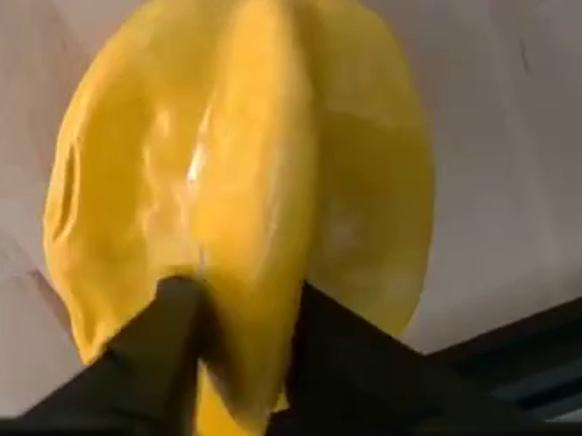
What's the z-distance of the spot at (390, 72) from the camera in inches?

4

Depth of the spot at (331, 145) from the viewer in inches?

4

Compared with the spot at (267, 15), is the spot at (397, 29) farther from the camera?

yes

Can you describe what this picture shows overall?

A shiny yellow object with a rounded outline and a raised strip down its middle fills much of the view, above a pale surface. Dark, blurry gripper fingers reach in from the bottom edge. Another dark object with straight edges is at the lower right.

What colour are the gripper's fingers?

They look black.

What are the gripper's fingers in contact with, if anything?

They appear to be gripping the raised middle part of a shiny yellow object.

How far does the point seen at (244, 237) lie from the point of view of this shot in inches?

3

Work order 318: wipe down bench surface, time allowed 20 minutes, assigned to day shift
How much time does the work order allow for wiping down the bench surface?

The work order allows 20 minutes.

